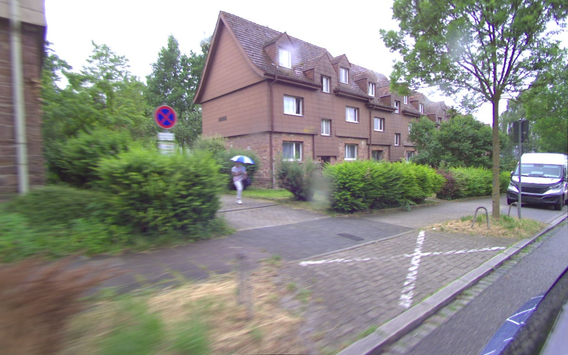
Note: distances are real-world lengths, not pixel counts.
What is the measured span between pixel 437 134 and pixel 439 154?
1373 millimetres

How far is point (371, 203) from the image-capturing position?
35.1 ft

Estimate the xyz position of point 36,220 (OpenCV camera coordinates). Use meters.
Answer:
(-4.08, 0.75, 4.91)

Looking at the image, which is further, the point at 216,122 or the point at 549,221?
the point at 216,122

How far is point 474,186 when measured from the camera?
15795mm

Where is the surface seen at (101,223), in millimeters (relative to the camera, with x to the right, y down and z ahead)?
(-3291, 880, 5402)

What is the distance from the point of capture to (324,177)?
940 centimetres

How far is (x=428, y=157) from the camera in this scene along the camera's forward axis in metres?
21.1

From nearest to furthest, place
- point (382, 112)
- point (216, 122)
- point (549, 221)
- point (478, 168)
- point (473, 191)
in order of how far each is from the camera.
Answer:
point (549, 221)
point (473, 191)
point (478, 168)
point (216, 122)
point (382, 112)

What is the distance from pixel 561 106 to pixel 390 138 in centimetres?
1122

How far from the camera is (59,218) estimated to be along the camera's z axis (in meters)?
5.16

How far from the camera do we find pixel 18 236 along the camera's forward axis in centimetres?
436

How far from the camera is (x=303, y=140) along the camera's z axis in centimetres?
1843

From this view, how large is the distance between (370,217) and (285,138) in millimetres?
9599

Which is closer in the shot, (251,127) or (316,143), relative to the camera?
(251,127)

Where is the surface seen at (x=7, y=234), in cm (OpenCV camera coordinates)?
(-399, 84, 430)

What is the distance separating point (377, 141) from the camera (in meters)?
23.5

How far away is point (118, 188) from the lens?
5166mm

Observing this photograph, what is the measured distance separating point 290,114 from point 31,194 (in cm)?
1358

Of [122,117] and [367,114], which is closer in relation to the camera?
[122,117]

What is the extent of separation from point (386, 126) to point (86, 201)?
2307 centimetres

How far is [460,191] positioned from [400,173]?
22.9 ft

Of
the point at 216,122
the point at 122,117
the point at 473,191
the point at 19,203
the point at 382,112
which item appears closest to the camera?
the point at 19,203
